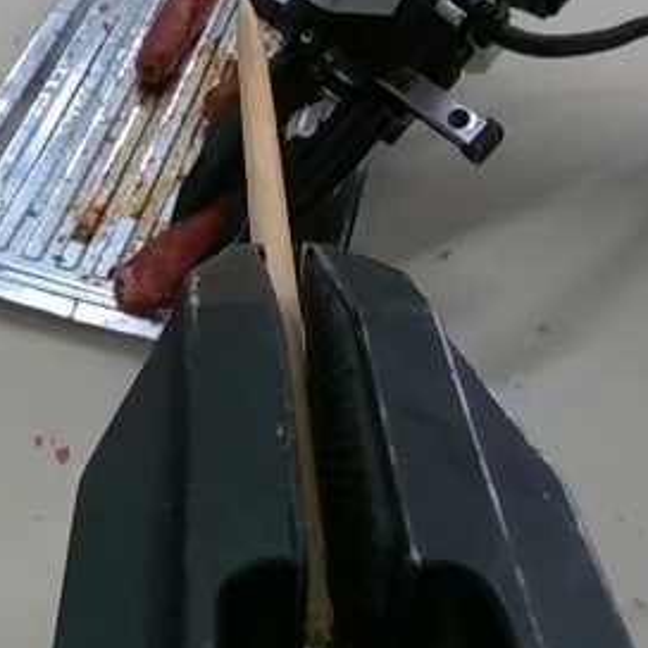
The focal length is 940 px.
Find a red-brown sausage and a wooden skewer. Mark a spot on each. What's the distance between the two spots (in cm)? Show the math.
Red-brown sausage: pixel (148, 282), depth ≈ 28.4 cm
Wooden skewer: pixel (258, 115), depth ≈ 14.9 cm
Gap in the image plane ≈ 4.5 cm
Depth gap = 28.4 - 14.9 = 13.5 cm
Total distance = sqrt(gap in the image plane^2 + depth gap^2) = sqrt(4.5^2 + 13.5^2) = 14.2 cm
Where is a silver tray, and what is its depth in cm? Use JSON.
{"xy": [63, 179], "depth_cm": 31.7}
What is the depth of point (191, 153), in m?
0.333
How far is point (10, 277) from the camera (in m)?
0.290
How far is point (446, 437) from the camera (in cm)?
6.7
